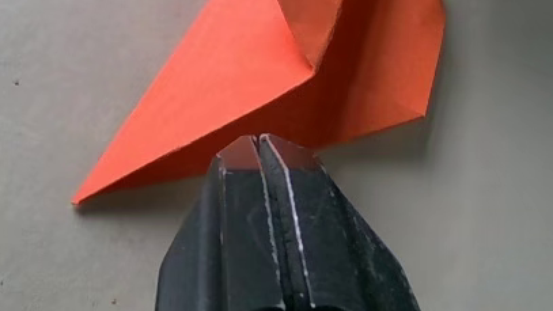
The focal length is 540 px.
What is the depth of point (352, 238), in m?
0.067
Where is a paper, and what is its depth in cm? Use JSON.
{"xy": [313, 48], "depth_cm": 12.5}
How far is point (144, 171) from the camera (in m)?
0.124
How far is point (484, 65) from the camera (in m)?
0.190
